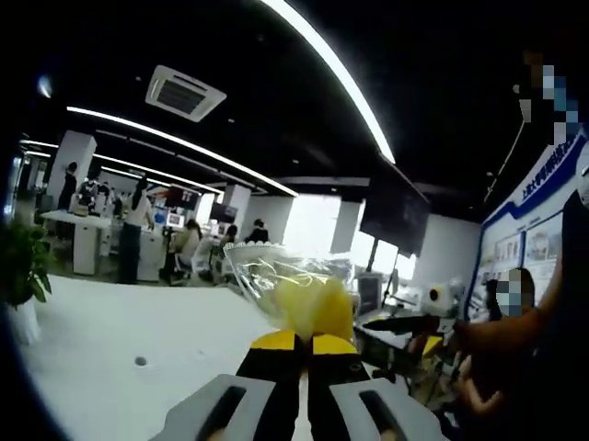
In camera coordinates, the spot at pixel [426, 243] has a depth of 353.5 centimeters.
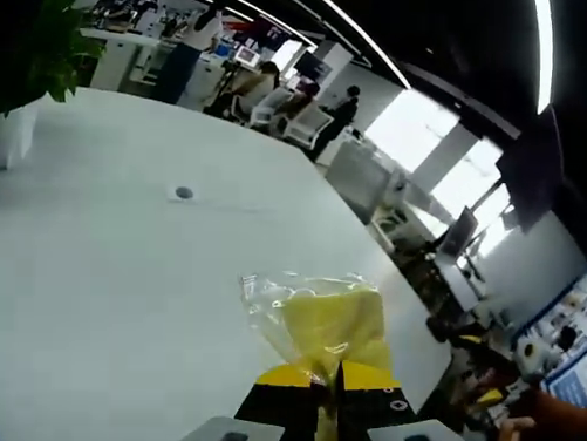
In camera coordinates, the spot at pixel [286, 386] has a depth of 8.1 centimeters.
